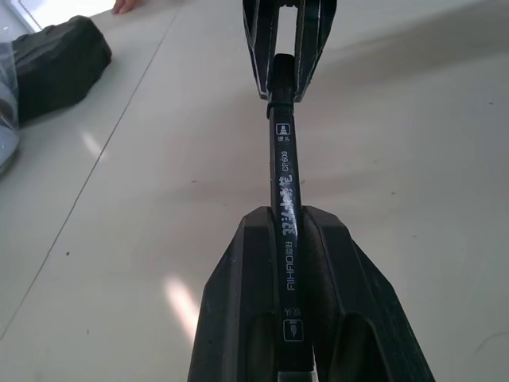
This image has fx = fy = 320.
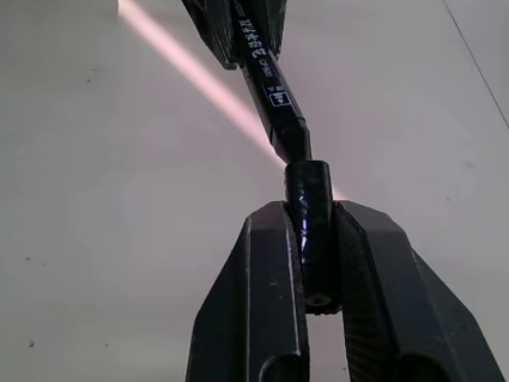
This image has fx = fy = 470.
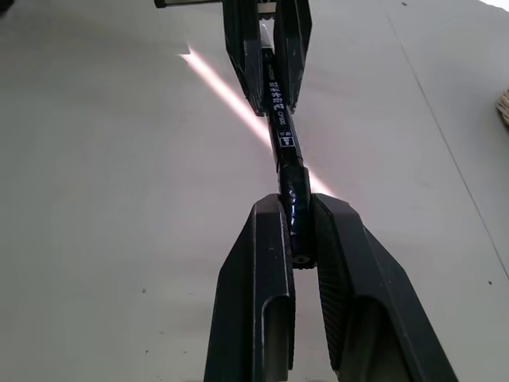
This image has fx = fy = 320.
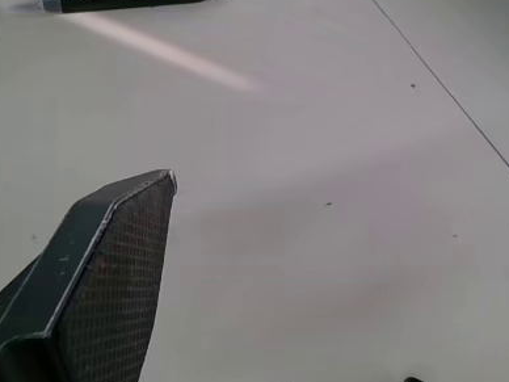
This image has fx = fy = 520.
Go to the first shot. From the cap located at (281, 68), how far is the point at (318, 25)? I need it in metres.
Roughly 0.022 m.
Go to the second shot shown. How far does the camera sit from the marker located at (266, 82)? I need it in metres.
Somewhere near 0.141 m.
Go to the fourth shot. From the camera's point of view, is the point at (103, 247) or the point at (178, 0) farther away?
The farther one is the point at (178, 0).
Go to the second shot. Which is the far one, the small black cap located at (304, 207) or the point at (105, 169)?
It would be the point at (105, 169).
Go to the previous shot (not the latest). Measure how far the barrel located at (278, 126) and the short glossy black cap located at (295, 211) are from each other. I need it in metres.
It's about 0.041 m.
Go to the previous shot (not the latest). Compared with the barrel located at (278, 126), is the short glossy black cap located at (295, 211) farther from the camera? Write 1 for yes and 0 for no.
0
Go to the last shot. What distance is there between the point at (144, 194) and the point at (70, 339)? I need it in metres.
That's roughly 0.030 m.
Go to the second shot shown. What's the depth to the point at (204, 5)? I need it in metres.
About 0.149 m.
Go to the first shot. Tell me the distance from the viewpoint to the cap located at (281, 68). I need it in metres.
The cap located at (281, 68) sits about 0.127 m away.
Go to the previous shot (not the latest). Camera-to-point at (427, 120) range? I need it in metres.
Close to 0.331 m.
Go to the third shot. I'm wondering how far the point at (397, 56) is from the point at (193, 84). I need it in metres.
Around 0.288 m.
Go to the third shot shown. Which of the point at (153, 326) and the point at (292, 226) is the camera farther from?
The point at (153, 326) is further away.
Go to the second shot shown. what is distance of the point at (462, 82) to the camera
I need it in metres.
Maybe 0.328 m.
